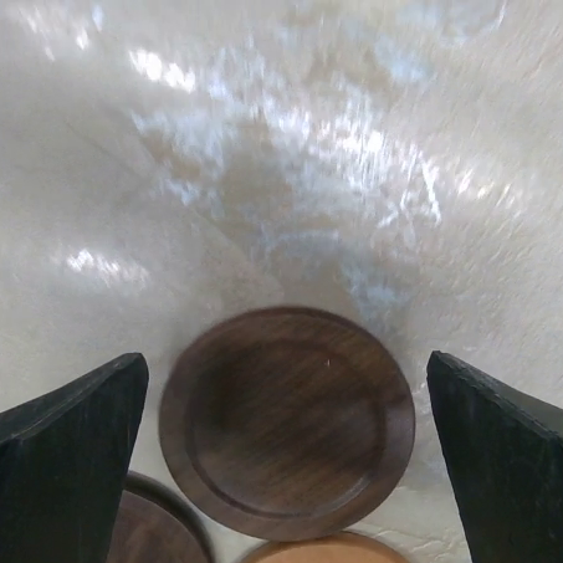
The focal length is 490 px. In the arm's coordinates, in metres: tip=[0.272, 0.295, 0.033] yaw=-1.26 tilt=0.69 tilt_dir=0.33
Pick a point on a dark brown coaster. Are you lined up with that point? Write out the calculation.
Dark brown coaster: pixel (287, 419)
Spot straight below the gripper: (287, 350)
Error right in the picture ~ 0.000 m
Error up in the picture ~ -0.025 m
Picture right, in the arm's axes = (cos(yaw), sin(yaw)) = (cos(-1.26), sin(-1.26)) = (0.306, -0.952)
Picture up, in the arm's axes = (-sin(yaw), cos(yaw)) = (0.952, 0.306)
Move = error right * picture right + error up * picture up = 0.000 * (0.306, -0.952) + (-0.025) * (0.952, 0.306) = (-0.024, -0.008) m
Goal = tip + move = (0.272, 0.295) + (-0.024, -0.008) = (0.248, 0.287) m
Length of the move = sqrt((-0.024)**2 + (-0.008)**2) = 0.025 m
Lined up (within 0.02 m)? 0.025 >= 0.02, so no
